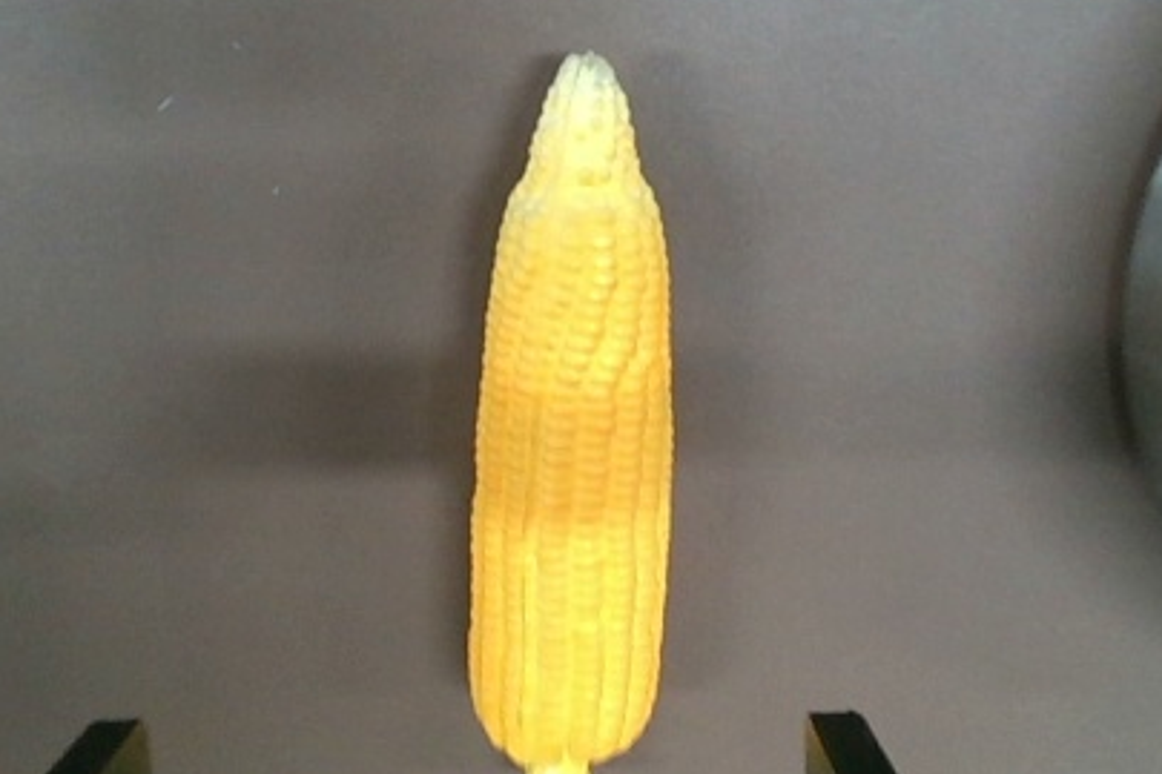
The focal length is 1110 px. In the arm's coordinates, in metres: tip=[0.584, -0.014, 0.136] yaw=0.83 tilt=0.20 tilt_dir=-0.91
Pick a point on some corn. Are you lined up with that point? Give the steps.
Corn: at (578, 417)
Spot straight below the gripper: (517, 449)
Offset right in the picture ≈ 0.014 m
Offset up in the picture ≈ 0.010 m
Picture right, in the arm's axes = (cos(yaw), sin(yaw)) = (cos(0.83), sin(0.83)) = (0.675, 0.738)
Picture up, in the arm's axes = (-sin(yaw), cos(yaw)) = (-0.738, 0.675)
Move = offset right × picture right + offset up × picture up = 0.014 × (0.675, 0.738) + 0.010 × (-0.738, 0.675) = (0.002, 0.017) m
Goal = tip + move = (0.584, -0.014) + (0.002, 0.017) = (0.586, 0.003) m
Length of the move = √(0.002² + 0.017²) = 0.017 m
Lined up (within 0.02 m)? 0.017 < 0.02, so yes
